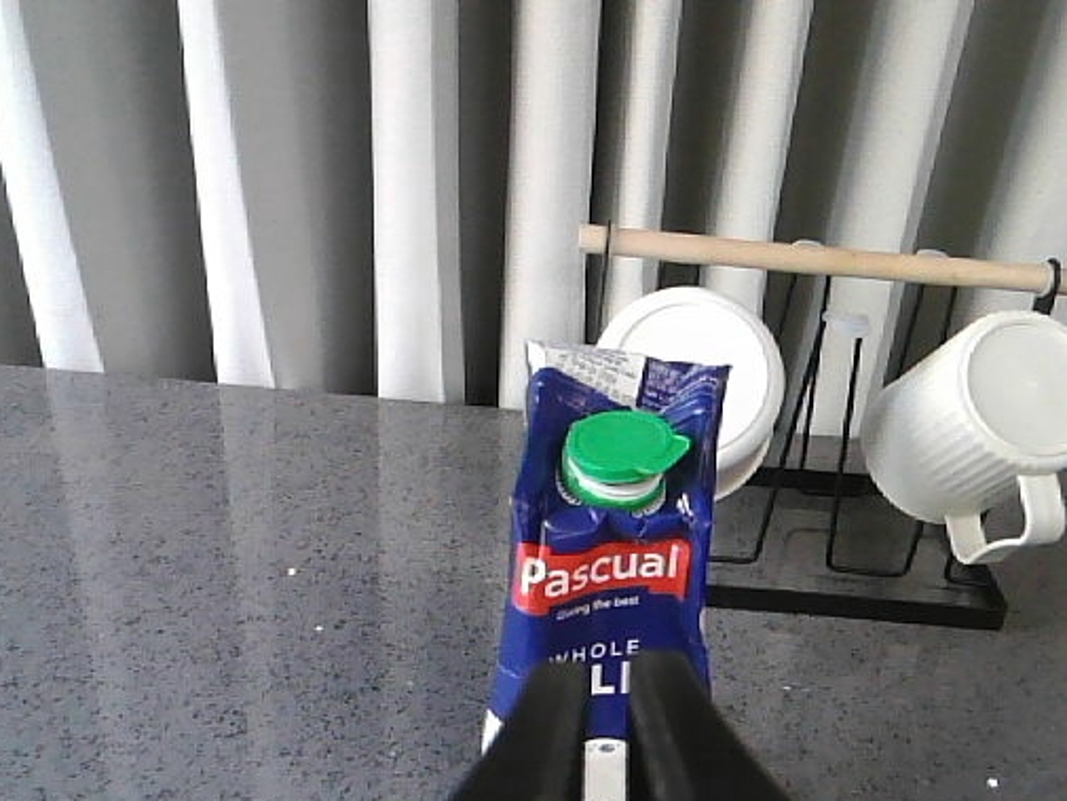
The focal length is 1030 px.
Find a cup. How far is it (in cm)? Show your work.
Pixel: (1004, 406)
Edge pixels: (935, 353), (1063, 524)
Span in the image = sqrt((1063 - 935)^2 + (524 - 353)^2) = 214 px
Actual span ≈ 9.4 cm
Distance = focal length * actual span / span in the image = 1030 * 9.4 / 214 = 45.2 cm
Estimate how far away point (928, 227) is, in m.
0.661
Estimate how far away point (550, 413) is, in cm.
29.9
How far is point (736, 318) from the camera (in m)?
0.460
